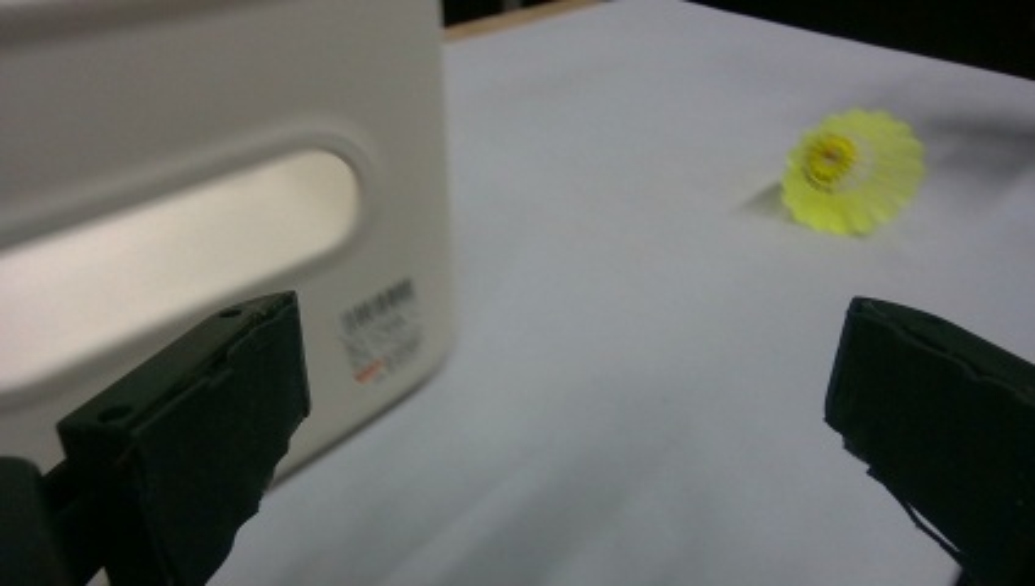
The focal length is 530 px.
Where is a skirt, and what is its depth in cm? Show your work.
Pixel: (855, 169)
Endpoints: (847, 235), (859, 109)
Size in the image = sqrt((859 - 847)^2 + (235 - 109)^2) = 127 px
Physical size ≈ 6.9 cm
Depth = focal length * physical size / size in the image = 530 * 6.9 / 127 = 28.8 cm
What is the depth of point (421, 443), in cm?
19.3
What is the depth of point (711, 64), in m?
0.48
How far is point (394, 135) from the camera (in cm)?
14.3
